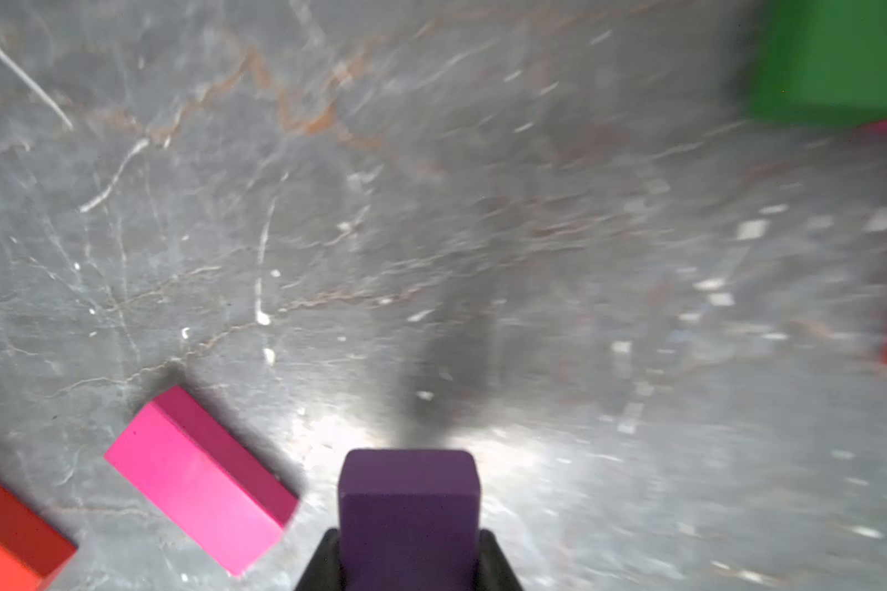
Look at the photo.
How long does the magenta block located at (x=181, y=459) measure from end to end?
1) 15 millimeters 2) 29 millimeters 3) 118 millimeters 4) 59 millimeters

4

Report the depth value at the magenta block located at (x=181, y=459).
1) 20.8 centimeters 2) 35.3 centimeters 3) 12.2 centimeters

3

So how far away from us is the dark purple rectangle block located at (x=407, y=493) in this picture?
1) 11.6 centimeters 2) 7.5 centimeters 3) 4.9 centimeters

2

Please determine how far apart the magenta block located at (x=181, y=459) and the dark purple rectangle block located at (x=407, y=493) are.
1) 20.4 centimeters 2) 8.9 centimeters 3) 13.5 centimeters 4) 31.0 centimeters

2

